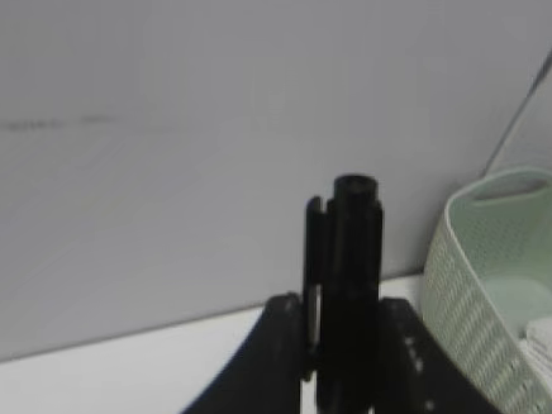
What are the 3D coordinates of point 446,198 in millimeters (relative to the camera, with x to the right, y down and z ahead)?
(111, -6, 398)

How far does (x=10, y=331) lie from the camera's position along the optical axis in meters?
0.34

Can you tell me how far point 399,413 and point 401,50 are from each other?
230 mm

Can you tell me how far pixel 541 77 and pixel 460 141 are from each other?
0.188 feet

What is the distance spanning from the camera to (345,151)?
0.33 metres

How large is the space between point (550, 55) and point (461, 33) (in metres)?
0.07

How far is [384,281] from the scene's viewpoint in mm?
443

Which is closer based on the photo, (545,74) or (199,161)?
(199,161)

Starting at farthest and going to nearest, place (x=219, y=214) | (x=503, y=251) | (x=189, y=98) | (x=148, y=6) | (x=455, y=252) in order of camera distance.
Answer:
(x=503, y=251) > (x=455, y=252) > (x=219, y=214) > (x=189, y=98) > (x=148, y=6)

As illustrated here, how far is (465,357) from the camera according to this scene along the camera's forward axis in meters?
0.36

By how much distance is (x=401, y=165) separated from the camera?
0.36 m

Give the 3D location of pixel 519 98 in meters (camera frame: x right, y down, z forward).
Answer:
(0.141, -0.063, 0.351)

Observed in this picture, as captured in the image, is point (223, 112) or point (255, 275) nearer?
point (223, 112)

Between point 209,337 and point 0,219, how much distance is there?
14.9 centimetres

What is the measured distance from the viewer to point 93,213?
298mm

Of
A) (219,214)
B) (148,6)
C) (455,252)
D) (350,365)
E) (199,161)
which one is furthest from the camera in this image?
(455,252)

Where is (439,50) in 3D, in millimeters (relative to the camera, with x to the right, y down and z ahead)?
(81, -78, 300)

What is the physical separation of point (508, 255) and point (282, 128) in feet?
0.79

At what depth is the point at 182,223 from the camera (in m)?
0.33

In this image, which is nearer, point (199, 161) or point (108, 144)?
point (108, 144)

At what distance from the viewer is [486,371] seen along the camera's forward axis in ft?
1.13

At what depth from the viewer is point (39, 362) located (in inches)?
14.05

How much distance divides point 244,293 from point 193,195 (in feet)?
0.33
